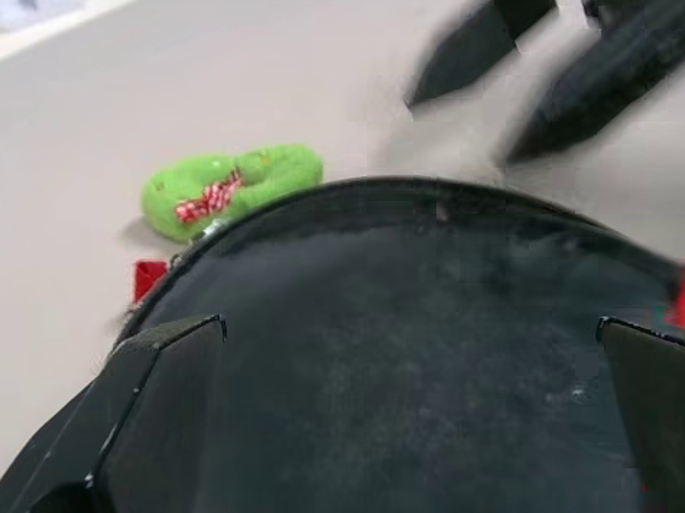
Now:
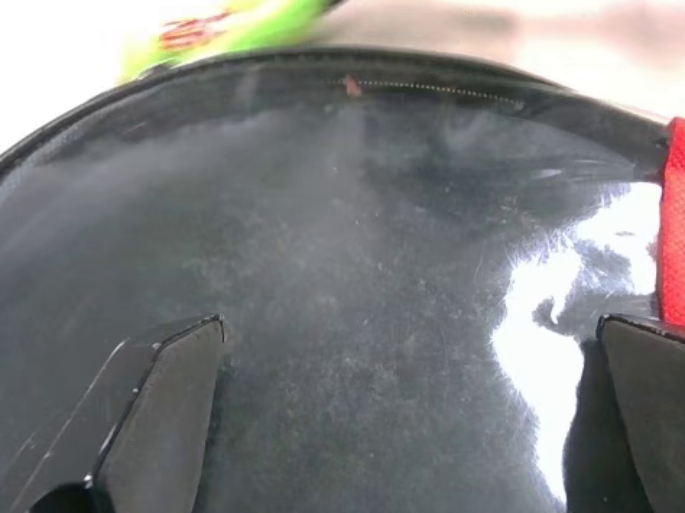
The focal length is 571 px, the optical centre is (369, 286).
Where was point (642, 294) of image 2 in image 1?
out of view
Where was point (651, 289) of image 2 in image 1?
out of view
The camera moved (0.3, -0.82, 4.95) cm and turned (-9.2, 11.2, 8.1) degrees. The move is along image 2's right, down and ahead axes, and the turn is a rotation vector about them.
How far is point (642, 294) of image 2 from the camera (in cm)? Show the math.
Same point in image 1: out of view, so can't triangulate
Depth ~ 10.9 cm
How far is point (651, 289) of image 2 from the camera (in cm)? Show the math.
Same point in image 1: out of view, so can't triangulate
Depth ~ 11.0 cm
